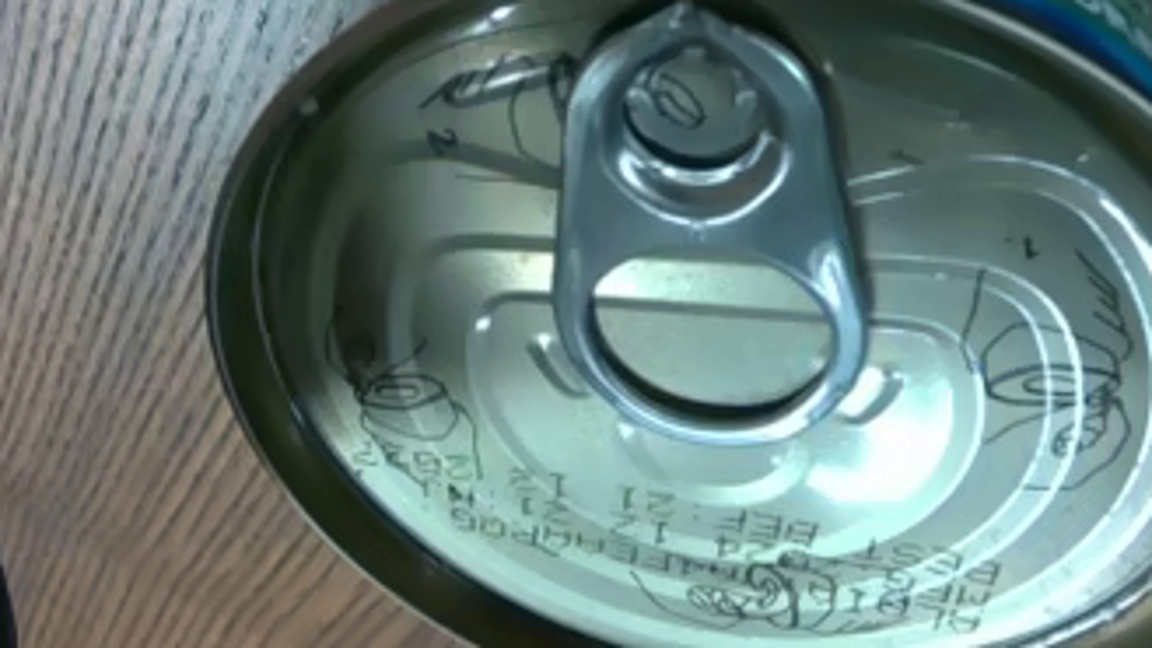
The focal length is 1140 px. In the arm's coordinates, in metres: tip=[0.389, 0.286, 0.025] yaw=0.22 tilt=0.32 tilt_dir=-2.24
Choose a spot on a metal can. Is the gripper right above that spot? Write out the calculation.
Metal can: at (758, 316)
Spot straight below the gripper: (563, 560)
Error right in the picture ≈ 0.013 m
Error up in the picture ≈ 0.031 m
Picture right, in the arm's axes = (cos(yaw), sin(yaw)) = (cos(0.22), sin(0.22)) = (0.976, 0.218)
Picture up, in the arm's axes = (-sin(yaw), cos(yaw)) = (-0.218, 0.976)
Move = error right · picture right + error up · picture up = 0.013 · (0.976, 0.218) + 0.031 · (-0.218, 0.976) = (0.006, 0.033) m
Target = tip + move = (0.389, 0.286) + (0.006, 0.033) = (0.395, 0.319) m
Distance to move = √(0.006² + 0.033²) = 0.034 m
Lined up (within 0.02 m)? 0.034 ≥ 0.02, so no
